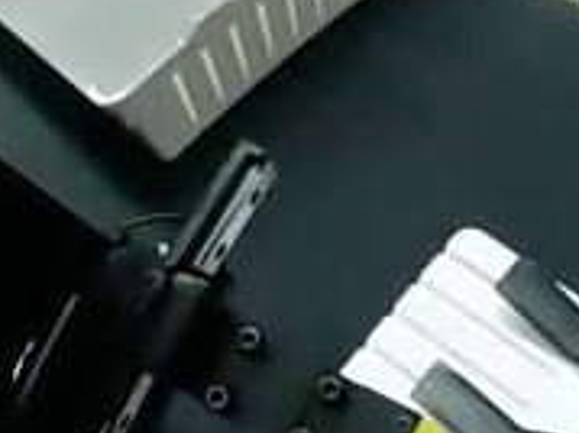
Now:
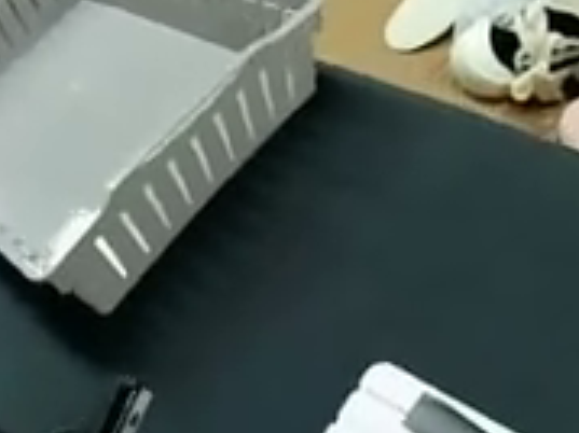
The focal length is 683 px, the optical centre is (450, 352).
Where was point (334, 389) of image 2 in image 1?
[418, 249]
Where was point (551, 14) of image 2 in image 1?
out of view
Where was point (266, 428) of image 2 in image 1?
[338, 287]
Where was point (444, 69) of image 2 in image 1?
out of view
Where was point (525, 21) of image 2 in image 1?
out of view
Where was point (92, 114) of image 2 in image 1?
out of view
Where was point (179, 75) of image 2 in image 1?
out of view
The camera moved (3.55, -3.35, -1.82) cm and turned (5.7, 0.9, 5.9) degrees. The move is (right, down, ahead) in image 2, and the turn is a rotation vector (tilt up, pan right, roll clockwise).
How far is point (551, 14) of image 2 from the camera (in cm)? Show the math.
Same point in image 1: out of view, so can't triangulate
Depth ≈ 66.6 cm
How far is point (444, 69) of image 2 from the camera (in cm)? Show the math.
Same point in image 1: out of view, so can't triangulate
Depth ≈ 77.7 cm
